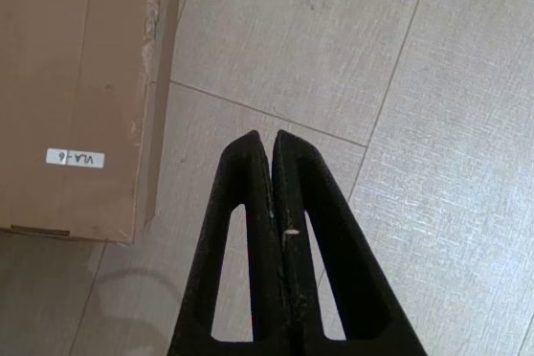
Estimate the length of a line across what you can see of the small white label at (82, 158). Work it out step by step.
True size ≈ 4.3 cm
Edge pixels: (46, 155), (104, 161)
Size in pixels = √((104 - 46)² + (161 - 155)²) = 58 px
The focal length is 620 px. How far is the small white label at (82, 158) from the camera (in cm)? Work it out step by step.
Depth = focal length × true size / size in pixels = 620 × 4.3 / 58 = 46.0 cm
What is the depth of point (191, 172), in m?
0.64
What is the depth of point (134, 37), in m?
0.46
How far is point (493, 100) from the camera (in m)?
0.64
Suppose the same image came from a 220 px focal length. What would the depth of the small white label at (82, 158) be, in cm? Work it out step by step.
Depth = focal length × true size / size in pixels = 220 × 4.3 / 58 = 16.3 cm
